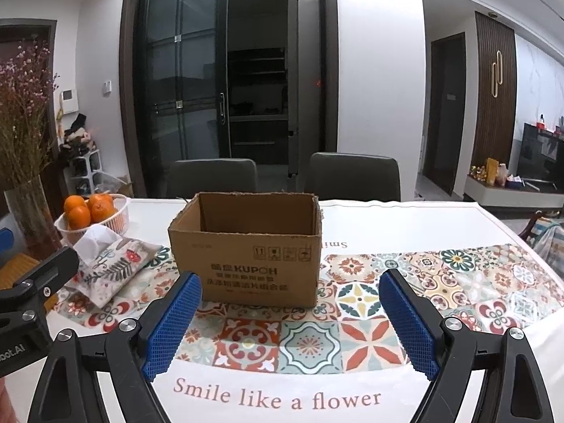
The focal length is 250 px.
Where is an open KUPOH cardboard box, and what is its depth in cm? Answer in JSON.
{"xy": [247, 249], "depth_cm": 34.6}
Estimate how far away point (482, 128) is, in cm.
204.5
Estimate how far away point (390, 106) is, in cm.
140.3
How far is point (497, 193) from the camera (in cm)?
190.4
